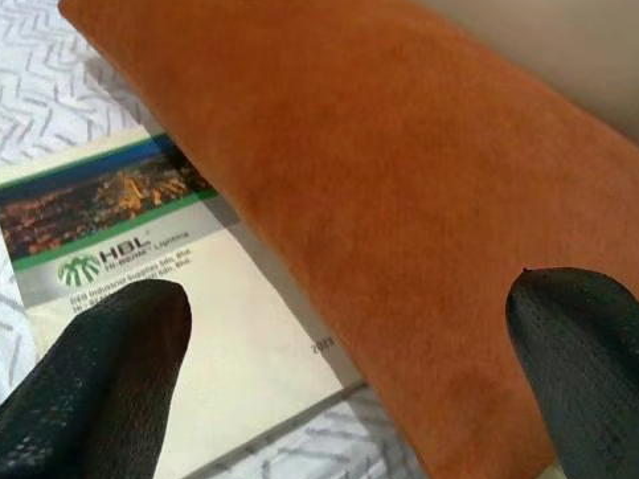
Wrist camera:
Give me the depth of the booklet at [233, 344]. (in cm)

32.3

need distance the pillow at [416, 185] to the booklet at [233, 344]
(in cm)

14.8

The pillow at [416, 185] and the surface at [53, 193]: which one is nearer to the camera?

pillow at [416, 185]

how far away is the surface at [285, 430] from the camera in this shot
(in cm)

30.3

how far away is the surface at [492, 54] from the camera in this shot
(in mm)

339

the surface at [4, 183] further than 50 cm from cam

no

